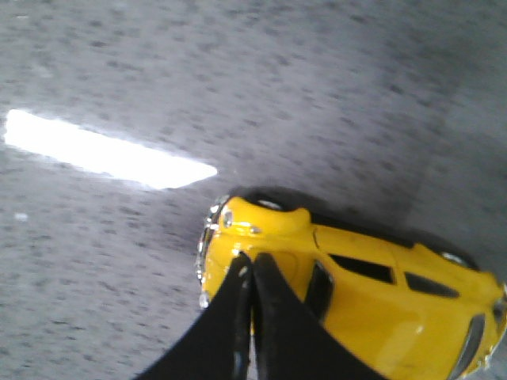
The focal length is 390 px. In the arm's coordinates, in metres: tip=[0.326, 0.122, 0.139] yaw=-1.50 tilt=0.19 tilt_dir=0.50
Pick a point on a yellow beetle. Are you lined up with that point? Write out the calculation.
Yellow beetle: pixel (373, 294)
Where the gripper would land: (264, 251)
Offset right in the image ≈ 0.034 m
Offset up in the image ≈ -0.003 m
Image right, in the arm's axes = (cos(yaw), sin(yaw)) = (cos(-1.50), sin(-1.50)) = (0.071, -0.997)
Image up, in the arm's axes = (-sin(yaw), cos(yaw)) = (0.997, 0.071)
Move = offset right × image right + offset up × image up = 0.034 × (0.071, -0.997) + (-0.003) × (0.997, 0.071) = (-0.001, -0.034) m
Target = tip + move = (0.326, 0.122) + (-0.001, -0.034) = (0.325, 0.088) m
Length of the move = √((-0.001)² + (-0.034)²) = 0.034 m
Lined up (within 0.02 m)? 0.034 ≥ 0.02, so no
